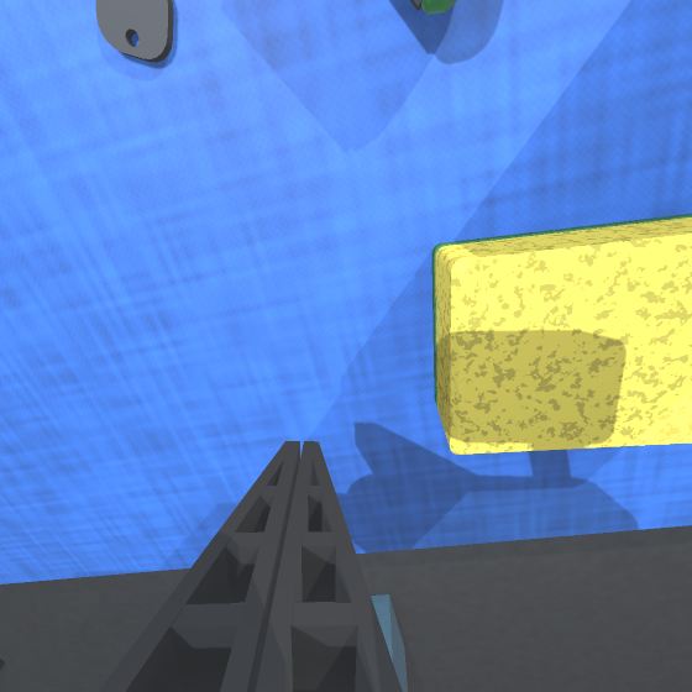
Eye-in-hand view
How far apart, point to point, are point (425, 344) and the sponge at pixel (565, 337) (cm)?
approx. 5.0 cm
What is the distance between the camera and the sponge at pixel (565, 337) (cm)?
approx. 9.5 cm
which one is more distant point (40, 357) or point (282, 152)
point (40, 357)
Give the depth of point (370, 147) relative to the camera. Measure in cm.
approx. 10.7 cm
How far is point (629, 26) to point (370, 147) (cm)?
approx. 7.5 cm
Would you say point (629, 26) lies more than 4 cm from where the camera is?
yes
